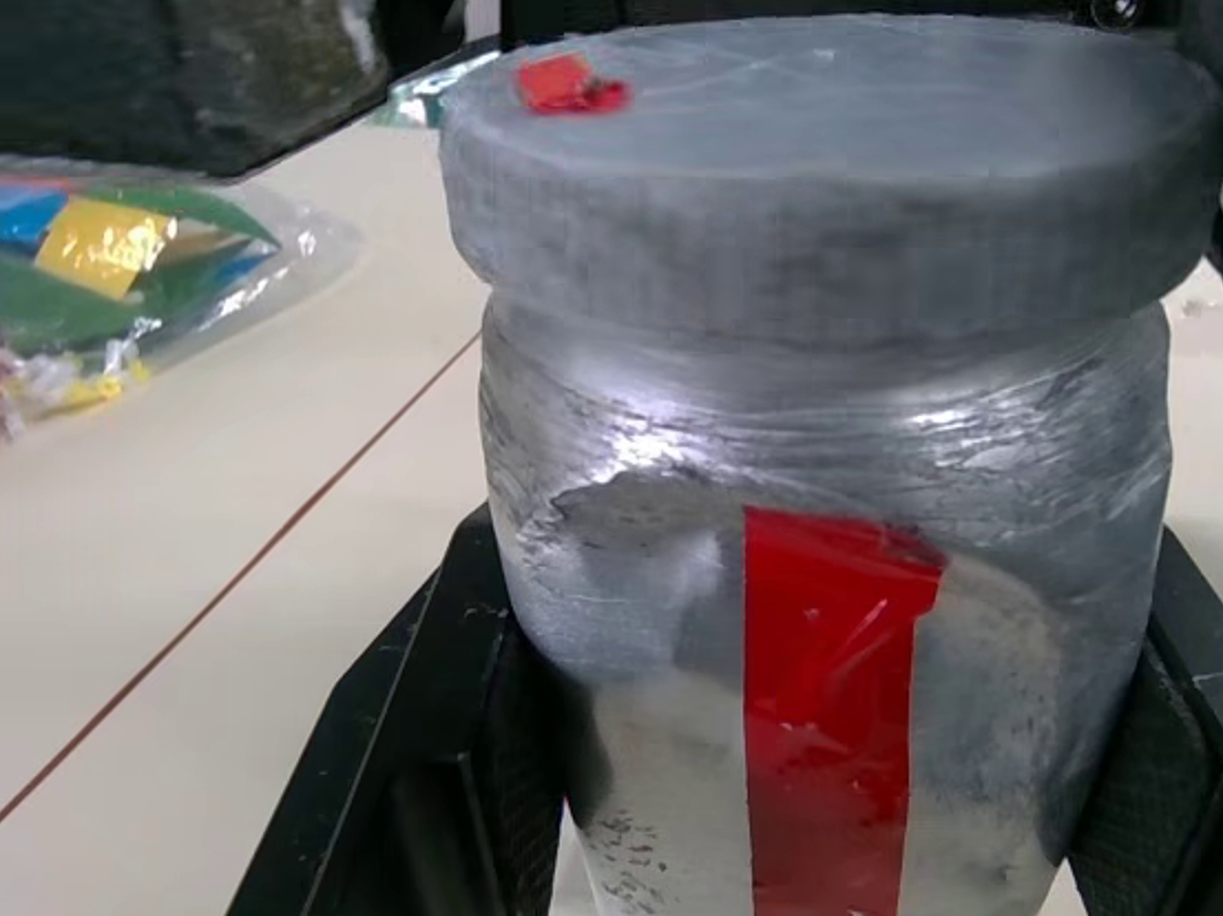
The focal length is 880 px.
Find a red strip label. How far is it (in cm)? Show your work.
Location: (841, 591)
Edge pixels: (746, 731), (907, 731)
Size in pixels = 907 − 746 = 161 px
True size ≈ 1.1 cm
Distance = focal length × true size / size in pixels = 880 × 1.1 / 161 = 6.0 cm
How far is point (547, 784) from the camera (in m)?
0.074
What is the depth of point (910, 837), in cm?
6.4
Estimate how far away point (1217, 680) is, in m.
0.060
